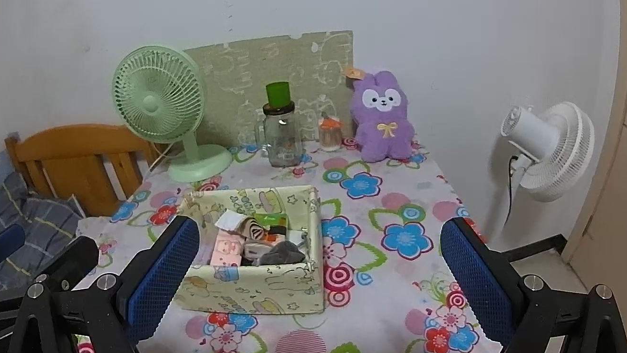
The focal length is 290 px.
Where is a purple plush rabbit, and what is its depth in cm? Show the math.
Pixel: (378, 104)
Edge pixels: (356, 121), (406, 112)
Size in pixels = sqrt((406 - 356)^2 + (121 - 112)^2) = 51 px
Actual size ≈ 12.0 cm
Depth = focal length * actual size / size in pixels = 290 * 12.0 / 51 = 68.2 cm
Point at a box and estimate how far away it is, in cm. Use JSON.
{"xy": [262, 289], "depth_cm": 28.3}
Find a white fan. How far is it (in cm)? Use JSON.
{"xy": [554, 143], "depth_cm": 58.1}
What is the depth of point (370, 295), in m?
0.329
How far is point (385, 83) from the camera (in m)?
0.687
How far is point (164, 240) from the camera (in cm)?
8.6
